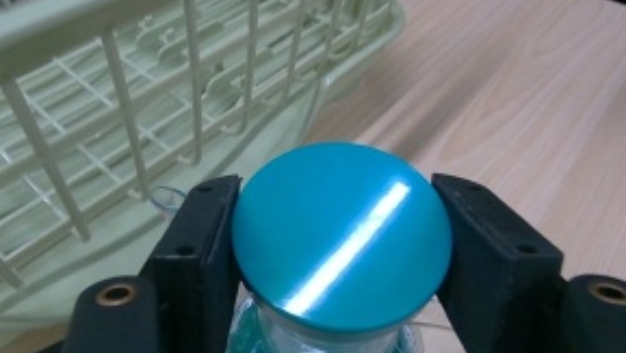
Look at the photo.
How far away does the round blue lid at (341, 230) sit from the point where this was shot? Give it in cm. Around 7.9 cm
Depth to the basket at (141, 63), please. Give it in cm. Around 29.9 cm
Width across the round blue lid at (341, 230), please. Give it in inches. Around 1.4 in
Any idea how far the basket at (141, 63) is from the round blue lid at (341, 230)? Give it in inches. Around 10.2 in
